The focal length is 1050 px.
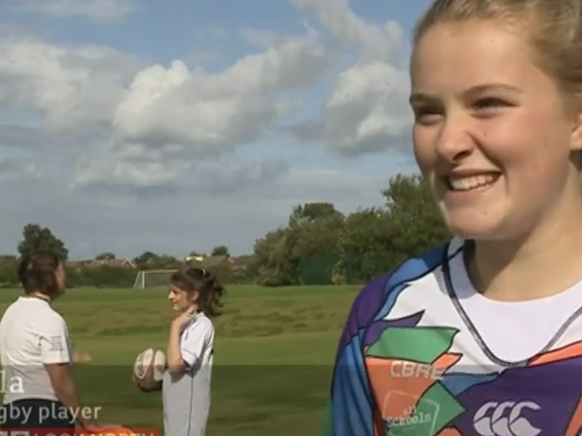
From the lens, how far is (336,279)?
7278 millimetres

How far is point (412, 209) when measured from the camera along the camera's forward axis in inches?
238

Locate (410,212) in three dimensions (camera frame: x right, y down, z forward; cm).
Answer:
(70, -3, 614)

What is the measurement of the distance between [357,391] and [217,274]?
4.03m

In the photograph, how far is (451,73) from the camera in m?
1.06

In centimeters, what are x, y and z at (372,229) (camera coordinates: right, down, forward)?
(51, 8, 660)

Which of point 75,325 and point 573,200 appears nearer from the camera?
point 573,200

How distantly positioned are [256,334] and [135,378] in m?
10.4

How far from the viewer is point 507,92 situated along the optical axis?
1040mm

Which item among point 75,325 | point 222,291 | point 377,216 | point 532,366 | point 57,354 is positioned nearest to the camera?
point 532,366

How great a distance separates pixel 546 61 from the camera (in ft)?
3.52

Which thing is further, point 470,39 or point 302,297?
point 302,297

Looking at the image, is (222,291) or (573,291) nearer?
(573,291)

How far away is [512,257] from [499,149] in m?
0.14

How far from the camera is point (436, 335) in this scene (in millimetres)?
1118

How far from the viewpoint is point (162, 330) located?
1105cm

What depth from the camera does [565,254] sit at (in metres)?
1.09

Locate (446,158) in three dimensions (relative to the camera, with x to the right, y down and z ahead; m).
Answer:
(0.16, -0.06, 1.06)

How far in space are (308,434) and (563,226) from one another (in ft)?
22.0

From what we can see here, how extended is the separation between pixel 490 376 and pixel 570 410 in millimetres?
85

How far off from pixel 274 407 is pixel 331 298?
57.5 inches

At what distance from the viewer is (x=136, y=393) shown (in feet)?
33.6

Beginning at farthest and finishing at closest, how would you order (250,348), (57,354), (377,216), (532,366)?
(250,348)
(377,216)
(57,354)
(532,366)
